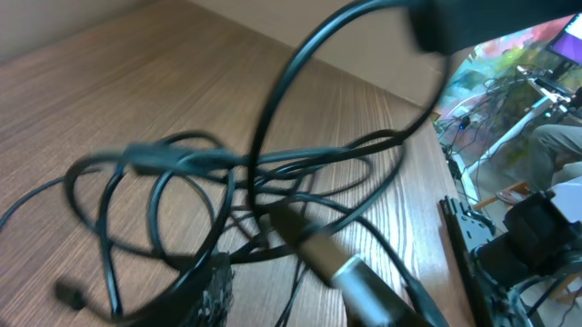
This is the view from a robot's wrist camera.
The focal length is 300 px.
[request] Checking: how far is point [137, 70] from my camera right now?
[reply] Roughly 50.6 cm.
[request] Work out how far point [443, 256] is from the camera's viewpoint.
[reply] 46.5 cm.
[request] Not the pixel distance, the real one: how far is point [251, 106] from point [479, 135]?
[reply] 257.7 cm or so.
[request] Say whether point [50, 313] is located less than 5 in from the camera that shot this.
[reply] no
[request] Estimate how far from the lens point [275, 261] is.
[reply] It's roughly 35.3 cm from the lens.
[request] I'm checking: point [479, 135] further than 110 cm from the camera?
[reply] yes
